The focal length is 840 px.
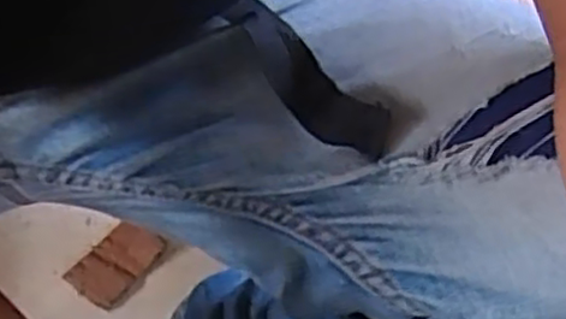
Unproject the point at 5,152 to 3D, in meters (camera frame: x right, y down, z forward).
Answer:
(-0.131, -0.003, 0.394)

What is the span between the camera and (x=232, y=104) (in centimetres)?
37.2

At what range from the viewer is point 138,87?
15.28 inches

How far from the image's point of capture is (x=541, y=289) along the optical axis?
0.299 metres

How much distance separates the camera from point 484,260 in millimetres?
310

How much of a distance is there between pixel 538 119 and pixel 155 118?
174mm

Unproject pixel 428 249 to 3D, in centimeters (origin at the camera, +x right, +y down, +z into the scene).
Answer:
(5.6, 3.5, 32.3)

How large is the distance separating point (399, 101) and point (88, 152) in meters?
0.150

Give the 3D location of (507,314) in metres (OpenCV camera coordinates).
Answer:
(0.083, 0.057, 0.309)

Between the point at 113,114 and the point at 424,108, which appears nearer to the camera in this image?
the point at 424,108

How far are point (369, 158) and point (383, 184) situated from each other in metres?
0.012

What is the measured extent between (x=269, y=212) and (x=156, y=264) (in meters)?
0.387

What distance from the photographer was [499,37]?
1.131 feet

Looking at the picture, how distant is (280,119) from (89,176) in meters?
0.102

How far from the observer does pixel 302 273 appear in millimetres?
370

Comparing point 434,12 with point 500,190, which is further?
point 434,12

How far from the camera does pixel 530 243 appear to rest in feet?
0.986

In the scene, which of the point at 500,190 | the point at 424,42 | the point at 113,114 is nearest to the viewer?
the point at 500,190

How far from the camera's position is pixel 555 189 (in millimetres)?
297

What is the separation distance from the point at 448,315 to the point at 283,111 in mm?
109

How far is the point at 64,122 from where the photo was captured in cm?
38.9

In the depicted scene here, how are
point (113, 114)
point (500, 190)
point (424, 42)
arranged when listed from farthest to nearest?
1. point (113, 114)
2. point (424, 42)
3. point (500, 190)

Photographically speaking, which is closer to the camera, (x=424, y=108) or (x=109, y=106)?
(x=424, y=108)
